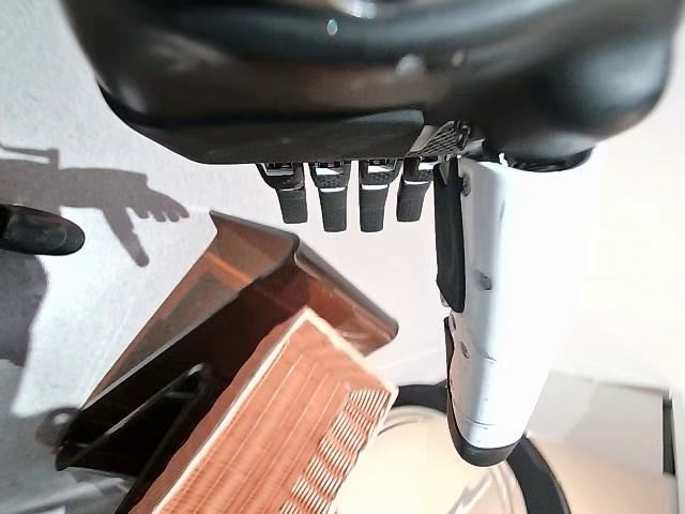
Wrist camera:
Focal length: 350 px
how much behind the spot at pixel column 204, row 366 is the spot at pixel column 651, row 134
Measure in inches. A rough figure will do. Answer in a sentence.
In this image, the spot at pixel column 651, row 134 is behind the spot at pixel column 204, row 366 by roughly 30 inches.

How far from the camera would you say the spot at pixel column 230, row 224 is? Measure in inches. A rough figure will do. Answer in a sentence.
The distance between the lens and the spot at pixel column 230, row 224 is 25 inches.

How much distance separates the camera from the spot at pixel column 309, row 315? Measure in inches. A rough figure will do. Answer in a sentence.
The distance from the camera to the spot at pixel column 309, row 315 is 15 inches.

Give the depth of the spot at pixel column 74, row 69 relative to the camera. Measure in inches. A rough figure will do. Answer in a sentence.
The spot at pixel column 74, row 69 is at a depth of 20 inches.

